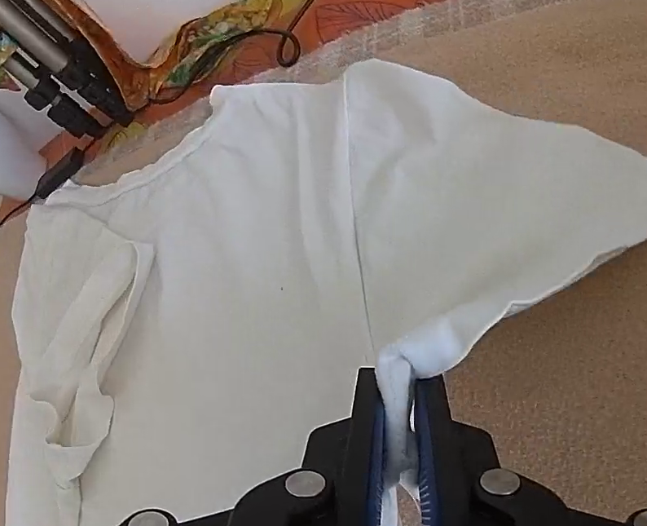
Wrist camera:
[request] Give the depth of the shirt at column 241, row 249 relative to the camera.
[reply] about 8.8 in
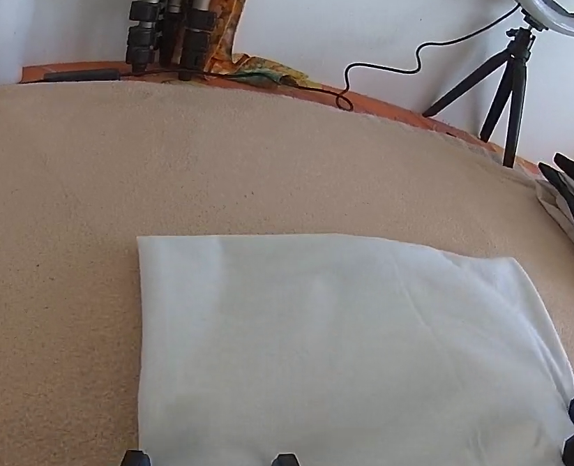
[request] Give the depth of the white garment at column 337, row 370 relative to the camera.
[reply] about 6.0 in
